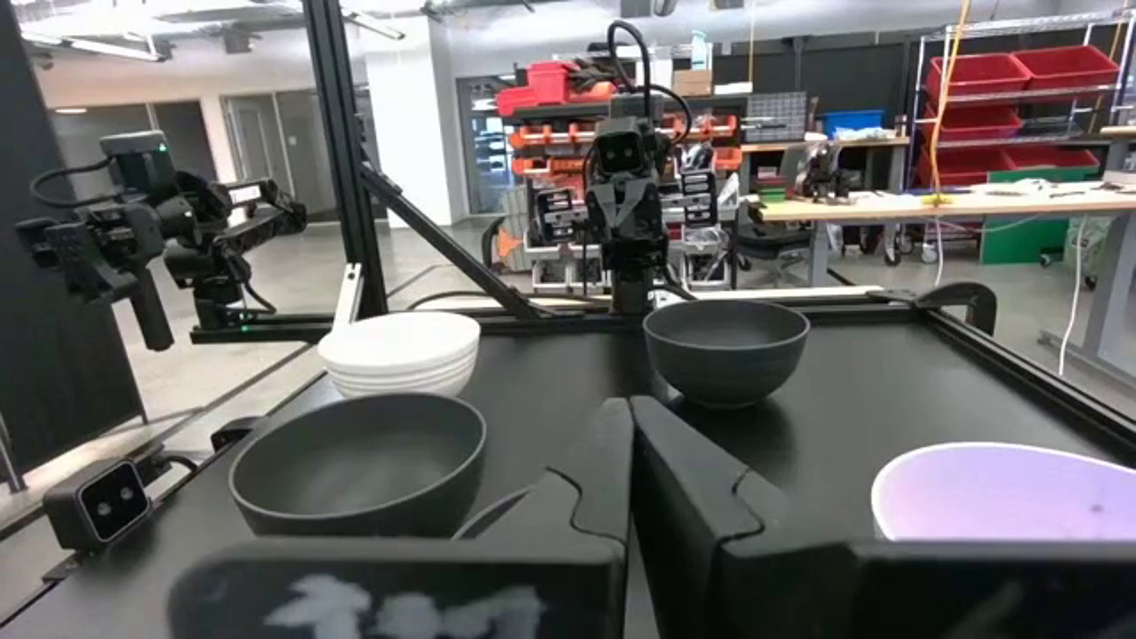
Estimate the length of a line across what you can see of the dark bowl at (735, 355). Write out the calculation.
Physical size ≈ 13.2 cm
Opposite edges: (648, 354), (801, 354)
Apparent size = 801 - 648 = 153 px
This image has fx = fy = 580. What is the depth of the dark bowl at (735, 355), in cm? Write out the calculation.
Depth = focal length · physical size / apparent size = 580 · 13.2 / 153 = 50.0 cm
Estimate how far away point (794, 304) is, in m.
0.814
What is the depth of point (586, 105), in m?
2.282
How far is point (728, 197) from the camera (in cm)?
232.9
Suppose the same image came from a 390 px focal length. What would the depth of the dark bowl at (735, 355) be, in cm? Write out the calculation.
Depth = focal length · physical size / apparent size = 390 · 13.2 / 153 = 33.6 cm
